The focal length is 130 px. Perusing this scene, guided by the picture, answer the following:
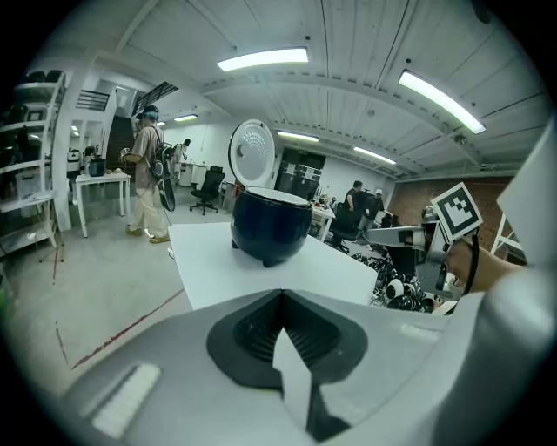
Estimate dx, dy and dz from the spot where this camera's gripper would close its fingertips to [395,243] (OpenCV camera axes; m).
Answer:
(0.177, -0.024, 0.060)

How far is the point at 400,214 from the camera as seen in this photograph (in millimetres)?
3288

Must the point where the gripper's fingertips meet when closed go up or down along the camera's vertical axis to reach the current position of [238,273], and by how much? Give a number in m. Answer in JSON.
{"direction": "down", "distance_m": 0.084}

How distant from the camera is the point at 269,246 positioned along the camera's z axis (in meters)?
0.381

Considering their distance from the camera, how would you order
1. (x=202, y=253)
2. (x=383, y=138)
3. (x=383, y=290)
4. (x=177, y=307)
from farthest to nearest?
(x=383, y=138)
(x=383, y=290)
(x=177, y=307)
(x=202, y=253)

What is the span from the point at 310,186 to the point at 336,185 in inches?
38.33

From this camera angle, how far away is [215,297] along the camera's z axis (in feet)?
0.833

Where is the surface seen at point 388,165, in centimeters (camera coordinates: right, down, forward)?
(343.9, -187.4, 326.1)

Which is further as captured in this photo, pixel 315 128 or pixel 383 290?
pixel 315 128

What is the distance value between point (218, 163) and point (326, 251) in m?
4.035

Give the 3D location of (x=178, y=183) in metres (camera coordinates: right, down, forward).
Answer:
(-3.146, -1.297, 3.402)

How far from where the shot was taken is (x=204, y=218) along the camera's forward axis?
247.1 cm

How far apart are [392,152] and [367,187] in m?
1.590

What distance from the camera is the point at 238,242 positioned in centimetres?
40.3

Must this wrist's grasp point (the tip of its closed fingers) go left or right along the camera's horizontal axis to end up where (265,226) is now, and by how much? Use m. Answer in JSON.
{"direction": "left", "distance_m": 0.047}

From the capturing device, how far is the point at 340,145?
144.28 inches

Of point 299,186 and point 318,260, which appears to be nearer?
point 318,260

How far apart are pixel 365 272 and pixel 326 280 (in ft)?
0.893

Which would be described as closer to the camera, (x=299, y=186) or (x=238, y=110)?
(x=238, y=110)

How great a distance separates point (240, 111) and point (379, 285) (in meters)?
4.970

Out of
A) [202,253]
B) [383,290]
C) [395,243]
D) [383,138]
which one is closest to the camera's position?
[395,243]

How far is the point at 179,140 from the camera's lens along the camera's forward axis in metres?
3.547

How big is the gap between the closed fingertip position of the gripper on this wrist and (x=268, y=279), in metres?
0.278

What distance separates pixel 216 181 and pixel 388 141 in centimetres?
432.8

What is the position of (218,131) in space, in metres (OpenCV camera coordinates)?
(-1.824, -2.779, 3.236)

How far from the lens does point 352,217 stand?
2.502 meters

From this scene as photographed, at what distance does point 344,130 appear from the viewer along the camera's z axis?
2.769 meters
